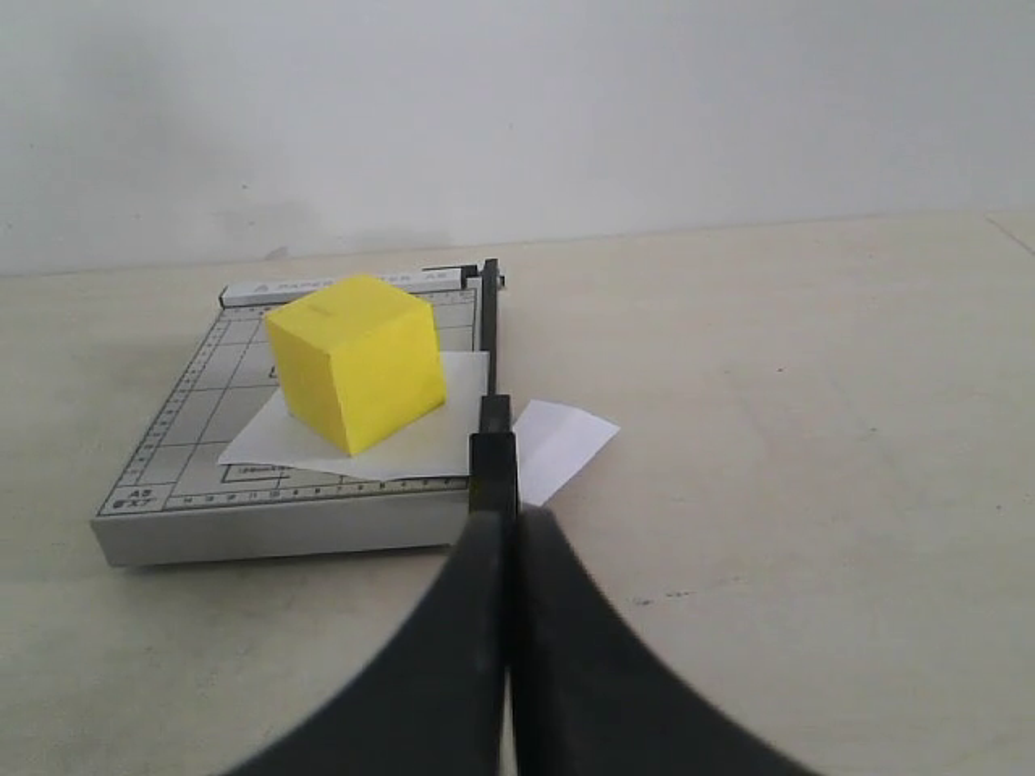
### what move in the camera's directions, left/right, up/down and forward/back, gets the white paper at pixel 561,437 to where the yellow cube at pixel 353,343 is? Give it in millimetres. Use signs: + is right and up and forward. Return JSON.
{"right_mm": -102, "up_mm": 50, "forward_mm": -45}

### Assess: is the yellow cube at pixel 353,343 too wide for a finger spread of 60 millimeters? Return JSON.
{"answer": true}

